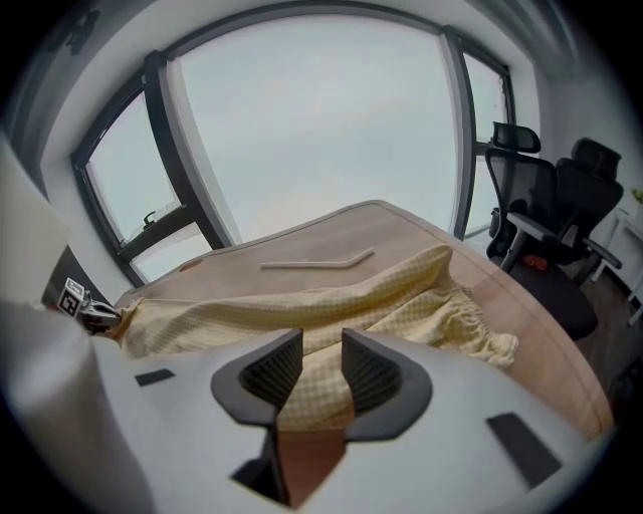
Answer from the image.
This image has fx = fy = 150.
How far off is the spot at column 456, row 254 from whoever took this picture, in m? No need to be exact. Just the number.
0.20
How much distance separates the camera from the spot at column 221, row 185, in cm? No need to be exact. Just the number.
64
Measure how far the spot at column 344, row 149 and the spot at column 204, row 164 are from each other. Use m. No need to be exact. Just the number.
0.70
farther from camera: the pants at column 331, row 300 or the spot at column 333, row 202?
spot at column 333, row 202
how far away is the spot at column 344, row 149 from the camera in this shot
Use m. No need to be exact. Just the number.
0.66
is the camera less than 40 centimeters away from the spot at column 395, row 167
no
